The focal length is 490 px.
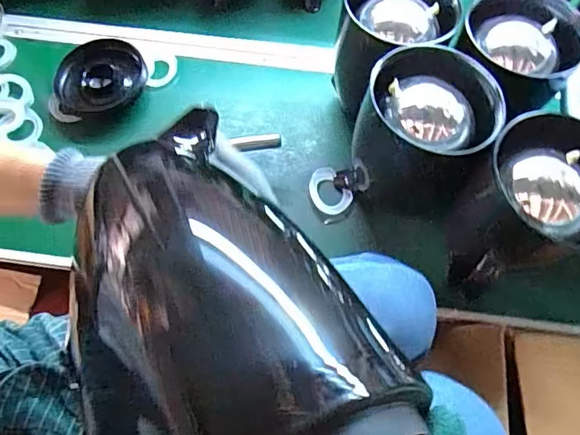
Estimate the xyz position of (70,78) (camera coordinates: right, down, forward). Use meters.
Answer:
(-0.295, -0.189, 0.630)

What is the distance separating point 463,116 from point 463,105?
10 millimetres

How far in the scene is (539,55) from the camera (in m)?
0.531

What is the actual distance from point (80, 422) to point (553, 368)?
1.529 feet

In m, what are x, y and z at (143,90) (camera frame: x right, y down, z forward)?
(-0.209, -0.183, 0.673)

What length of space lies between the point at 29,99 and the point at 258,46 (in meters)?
0.332

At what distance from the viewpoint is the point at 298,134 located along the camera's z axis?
66.5 cm

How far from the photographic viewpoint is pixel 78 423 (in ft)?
1.346

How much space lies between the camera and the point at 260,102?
691mm

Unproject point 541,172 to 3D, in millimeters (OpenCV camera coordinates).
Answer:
(236, -46, 467)

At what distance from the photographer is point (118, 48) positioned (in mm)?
647

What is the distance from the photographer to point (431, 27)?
1.805 feet

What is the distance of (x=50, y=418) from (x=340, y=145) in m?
0.441

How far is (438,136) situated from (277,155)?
9.02 inches

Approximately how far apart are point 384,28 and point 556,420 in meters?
0.447

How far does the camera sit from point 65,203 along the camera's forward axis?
312 mm

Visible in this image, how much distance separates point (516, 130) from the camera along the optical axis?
459 mm

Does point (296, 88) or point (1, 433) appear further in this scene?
point (296, 88)

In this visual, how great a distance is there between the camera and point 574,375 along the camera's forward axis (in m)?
0.549
